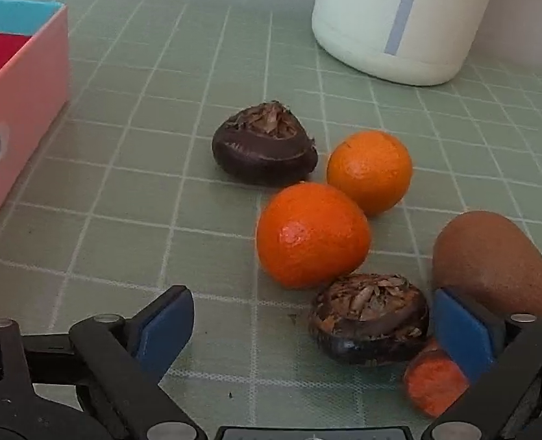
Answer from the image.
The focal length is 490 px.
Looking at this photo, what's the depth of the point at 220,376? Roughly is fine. 16 cm.
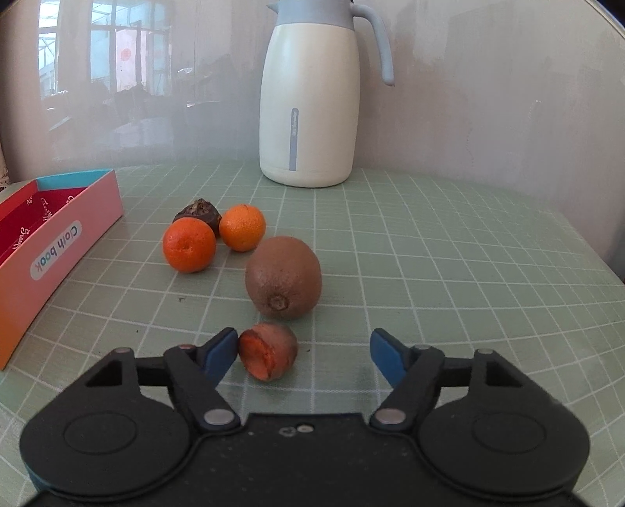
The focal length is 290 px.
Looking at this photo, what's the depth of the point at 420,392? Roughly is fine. 6 cm.
